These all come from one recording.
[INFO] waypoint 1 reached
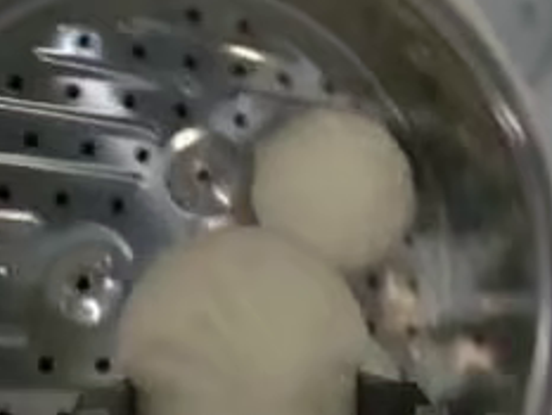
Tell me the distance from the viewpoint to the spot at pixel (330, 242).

Around 0.338 meters.

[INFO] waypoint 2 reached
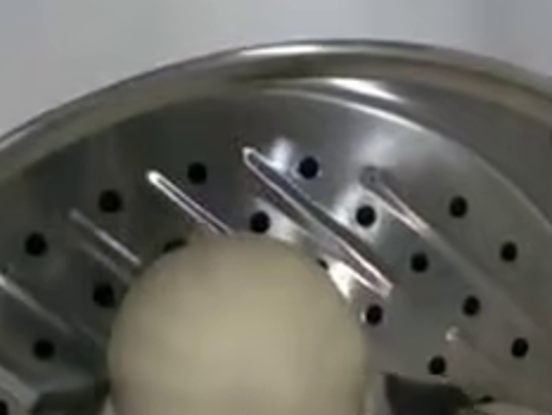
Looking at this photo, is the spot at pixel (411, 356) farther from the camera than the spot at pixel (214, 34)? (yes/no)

No.

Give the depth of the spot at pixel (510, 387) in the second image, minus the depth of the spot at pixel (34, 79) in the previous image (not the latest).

-0.048 meters.

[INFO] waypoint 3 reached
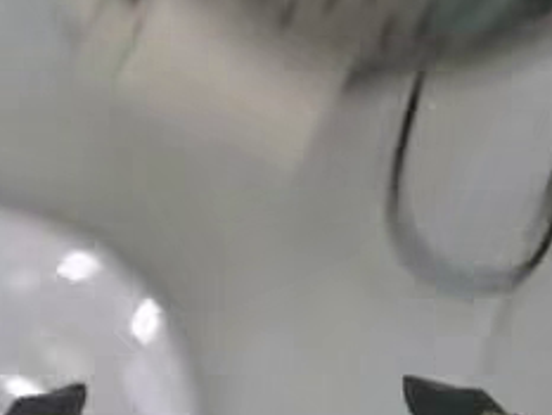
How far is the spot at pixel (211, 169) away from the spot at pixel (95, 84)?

Around 0.092 meters.

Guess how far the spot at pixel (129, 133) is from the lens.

Around 0.476 meters.

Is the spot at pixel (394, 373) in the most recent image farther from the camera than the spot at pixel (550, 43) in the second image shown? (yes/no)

Yes.

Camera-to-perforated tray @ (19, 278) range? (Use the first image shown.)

Around 0.315 meters.

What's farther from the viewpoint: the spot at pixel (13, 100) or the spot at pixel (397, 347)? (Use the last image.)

The spot at pixel (397, 347).

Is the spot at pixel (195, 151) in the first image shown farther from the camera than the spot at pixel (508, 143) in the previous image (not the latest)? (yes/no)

Yes.

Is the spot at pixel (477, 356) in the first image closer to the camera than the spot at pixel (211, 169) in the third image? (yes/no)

Yes.

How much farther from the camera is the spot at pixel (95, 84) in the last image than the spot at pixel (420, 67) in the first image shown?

0.103 meters.

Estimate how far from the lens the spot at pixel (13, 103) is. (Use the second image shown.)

Around 0.359 meters.

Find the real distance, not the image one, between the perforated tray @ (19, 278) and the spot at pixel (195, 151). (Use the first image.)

Around 0.097 meters.

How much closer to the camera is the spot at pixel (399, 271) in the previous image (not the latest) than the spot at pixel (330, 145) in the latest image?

0.277 meters.

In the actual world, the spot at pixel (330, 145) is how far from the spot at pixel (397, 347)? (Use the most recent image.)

Around 0.157 meters.

